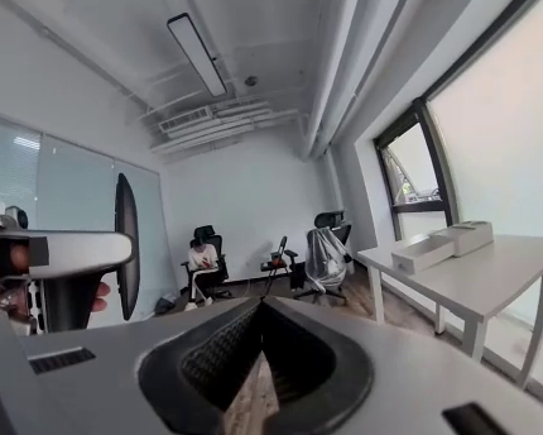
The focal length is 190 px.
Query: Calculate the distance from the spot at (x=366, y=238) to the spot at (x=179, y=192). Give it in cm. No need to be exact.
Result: 325 centimeters
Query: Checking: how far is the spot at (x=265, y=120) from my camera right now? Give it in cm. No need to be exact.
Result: 294 centimeters
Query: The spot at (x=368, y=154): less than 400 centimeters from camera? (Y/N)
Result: Y
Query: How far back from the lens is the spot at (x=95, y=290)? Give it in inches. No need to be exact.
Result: 5 inches
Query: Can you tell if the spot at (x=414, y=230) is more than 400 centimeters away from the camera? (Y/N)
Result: N
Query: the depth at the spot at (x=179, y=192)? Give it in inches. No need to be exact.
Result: 133 inches
